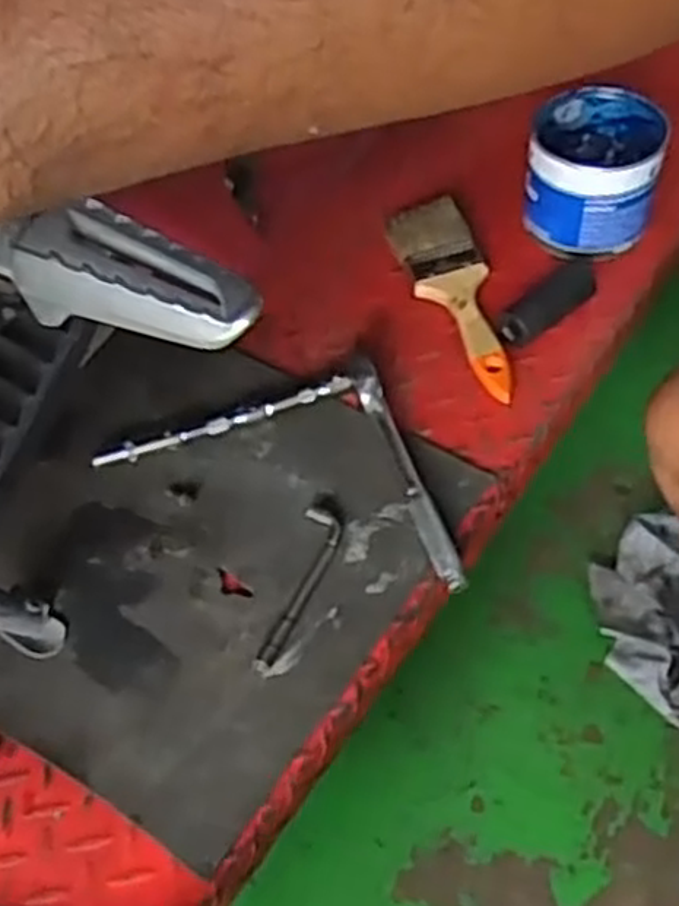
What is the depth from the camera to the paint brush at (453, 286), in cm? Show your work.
Opposite edges: (414, 205), (510, 403)
Actual span across the line of sight ≈ 17.1 cm
Span in pixels = √((510 - 414)² + (403 - 205)²) = 220 px
Focal length ≈ 1010 px
Depth = focal length · actual span / span in pixels = 1010 · 17.1 / 220 = 78.5 cm
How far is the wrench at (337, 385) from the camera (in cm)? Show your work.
Opposite edges: (93, 457), (464, 584)
Actual span across the line of sight ≈ 27.4 cm
Span in pixels = √((464 - 93)² + (584 - 457)²) = 392 px
Depth = focal length · actual span / span in pixels = 1010 · 27.4 / 392 = 70.6 cm
